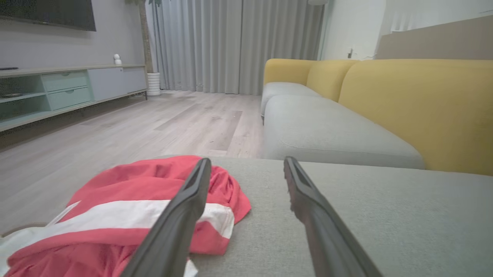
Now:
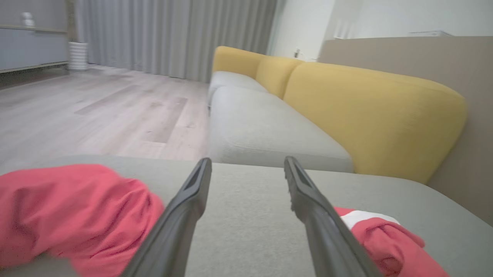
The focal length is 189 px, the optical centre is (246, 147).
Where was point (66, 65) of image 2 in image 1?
[145, 92]
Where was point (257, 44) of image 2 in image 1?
[306, 51]
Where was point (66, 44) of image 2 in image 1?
[145, 75]
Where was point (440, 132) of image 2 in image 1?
out of view
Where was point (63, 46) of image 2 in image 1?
[143, 77]
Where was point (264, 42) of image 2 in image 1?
[314, 48]
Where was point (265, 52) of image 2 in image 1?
[315, 58]
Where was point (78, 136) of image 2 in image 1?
[159, 147]
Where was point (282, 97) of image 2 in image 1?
[337, 100]
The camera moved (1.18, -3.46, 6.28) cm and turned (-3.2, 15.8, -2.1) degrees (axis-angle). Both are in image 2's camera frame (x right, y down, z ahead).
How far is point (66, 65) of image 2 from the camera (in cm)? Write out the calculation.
Same point in image 1: (145, 92)
Lens distortion: too large to triangulate
Depth ≈ 227.2 cm
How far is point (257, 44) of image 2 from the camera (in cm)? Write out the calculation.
Same point in image 1: (306, 51)
Lens distortion: small
With the camera's turn undone = (306, 51) rotated by (3.2, -15.8, 2.1) degrees = (256, 44)
Parallax in x = 256 − 257 = -1 px, too small to triangulate
Depth ≈ 344.4 cm
